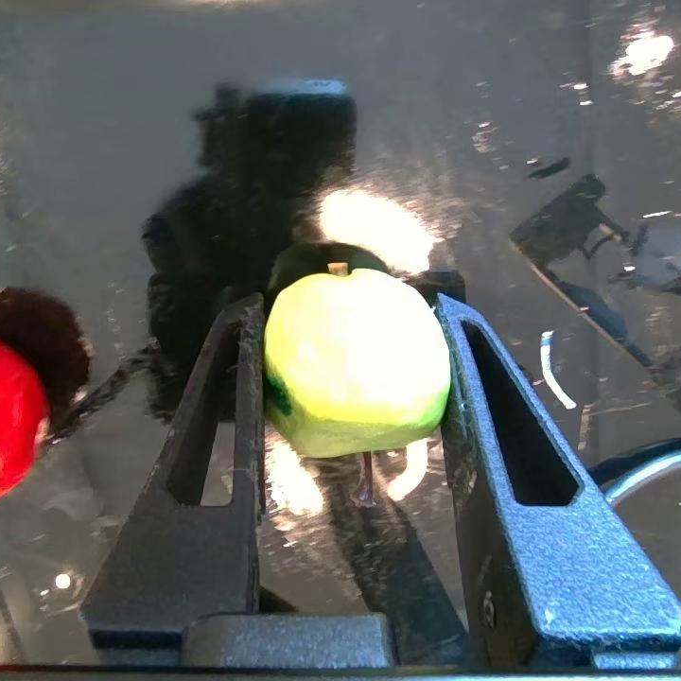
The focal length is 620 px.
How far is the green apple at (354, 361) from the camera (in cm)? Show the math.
Actual span ≈ 2.9 cm
Edge pixels: (345, 274), (365, 451)
Span in pixels = √((365 - 345)² + (451 - 274)²) = 178 px
Distance = focal length · actual span / span in pixels = 620 · 2.9 / 178 = 10.1 cm
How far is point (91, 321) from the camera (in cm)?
12.5
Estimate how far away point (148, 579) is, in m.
0.068
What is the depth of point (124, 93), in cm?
11.2
